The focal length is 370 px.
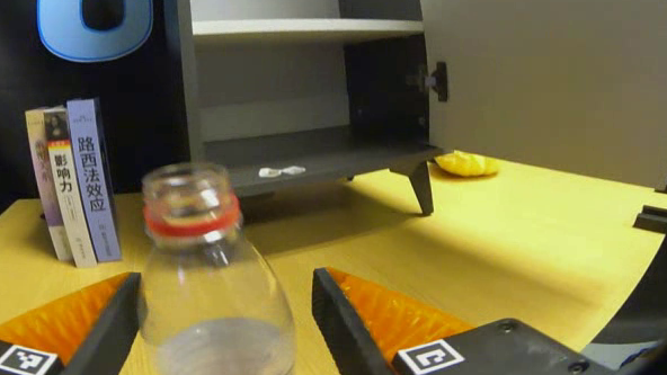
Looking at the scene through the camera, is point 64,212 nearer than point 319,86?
Yes

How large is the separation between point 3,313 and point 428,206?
0.615m

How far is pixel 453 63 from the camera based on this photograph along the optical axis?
0.441 meters

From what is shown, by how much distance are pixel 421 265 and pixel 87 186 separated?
0.445 meters

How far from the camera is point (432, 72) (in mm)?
480

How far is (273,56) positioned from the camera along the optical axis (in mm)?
607

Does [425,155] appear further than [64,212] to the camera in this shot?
Yes

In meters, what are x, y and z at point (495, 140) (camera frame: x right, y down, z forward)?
(0.204, -0.052, 0.415)

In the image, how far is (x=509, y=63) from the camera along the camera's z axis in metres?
0.364

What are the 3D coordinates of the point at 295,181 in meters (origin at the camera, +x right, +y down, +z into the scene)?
(-0.044, -0.007, 0.421)

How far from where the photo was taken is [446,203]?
638 mm

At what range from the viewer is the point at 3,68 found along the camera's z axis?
0.485m

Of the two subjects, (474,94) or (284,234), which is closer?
(474,94)

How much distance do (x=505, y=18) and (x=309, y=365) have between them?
0.443 metres

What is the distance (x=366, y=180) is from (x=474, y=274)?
0.401m

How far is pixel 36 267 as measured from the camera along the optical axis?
0.378m

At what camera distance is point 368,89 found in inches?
25.23

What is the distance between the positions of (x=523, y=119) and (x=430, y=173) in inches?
16.94

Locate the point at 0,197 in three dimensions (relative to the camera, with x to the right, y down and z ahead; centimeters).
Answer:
(-74.5, 8.4, 57.7)

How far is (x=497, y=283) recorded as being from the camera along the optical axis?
39.7 cm

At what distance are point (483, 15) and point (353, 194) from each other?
0.436 m
